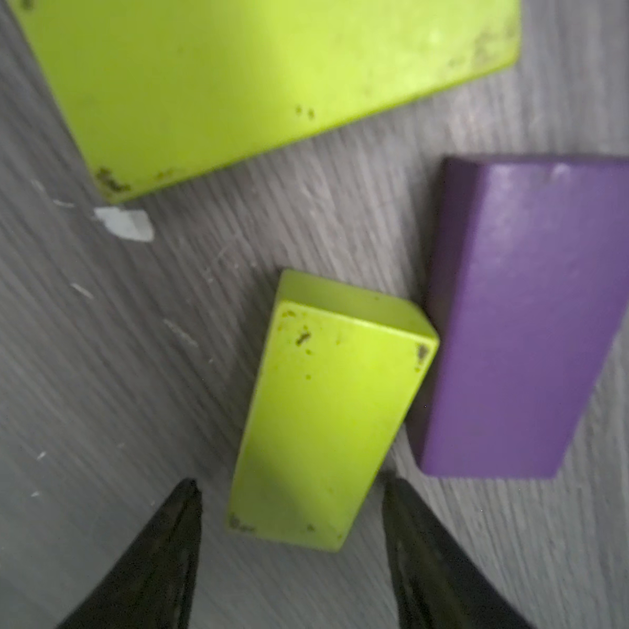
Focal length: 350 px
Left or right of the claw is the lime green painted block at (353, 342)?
Right
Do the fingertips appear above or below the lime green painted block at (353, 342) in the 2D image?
Below
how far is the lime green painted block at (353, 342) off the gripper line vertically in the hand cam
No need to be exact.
5 centimetres up
